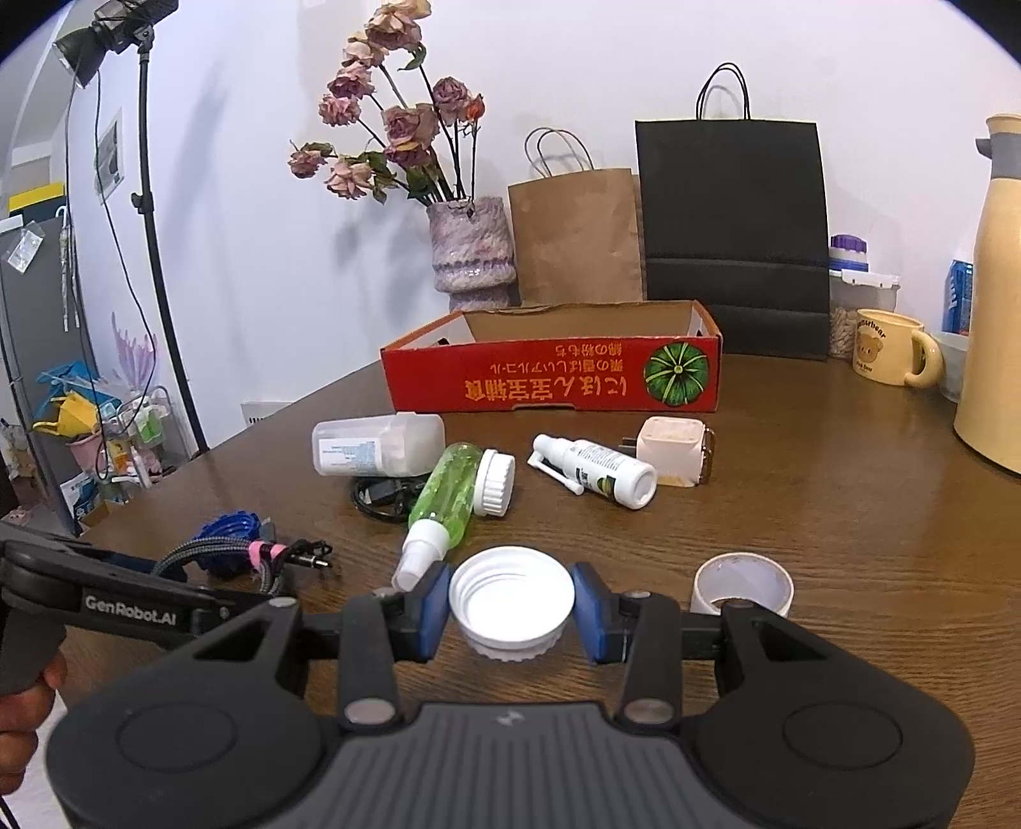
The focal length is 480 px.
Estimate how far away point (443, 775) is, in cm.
4.5
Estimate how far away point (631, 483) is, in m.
0.271
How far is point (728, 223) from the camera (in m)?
0.514
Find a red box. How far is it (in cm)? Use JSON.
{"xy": [629, 355], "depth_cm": 40.0}
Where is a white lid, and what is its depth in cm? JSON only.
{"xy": [512, 597], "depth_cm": 13.2}
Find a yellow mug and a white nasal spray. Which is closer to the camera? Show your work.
Yellow mug: pixel (894, 352), depth ≈ 41.1 cm
White nasal spray: pixel (586, 464), depth ≈ 29.7 cm
Depths: 29.7 < 41.1
Closer to the camera: white nasal spray
